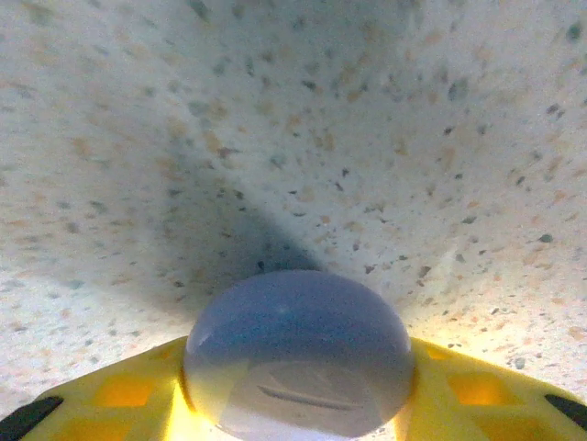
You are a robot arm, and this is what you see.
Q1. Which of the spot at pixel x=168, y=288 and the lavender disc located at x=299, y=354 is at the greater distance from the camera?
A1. spot at pixel x=168, y=288

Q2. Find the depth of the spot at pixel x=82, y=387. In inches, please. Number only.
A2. 2.6

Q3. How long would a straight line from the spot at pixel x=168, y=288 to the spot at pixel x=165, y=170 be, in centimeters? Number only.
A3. 3.3

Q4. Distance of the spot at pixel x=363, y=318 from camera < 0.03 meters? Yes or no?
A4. no

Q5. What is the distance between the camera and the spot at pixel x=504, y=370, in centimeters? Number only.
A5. 7.1

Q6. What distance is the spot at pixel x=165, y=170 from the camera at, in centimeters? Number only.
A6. 7.2

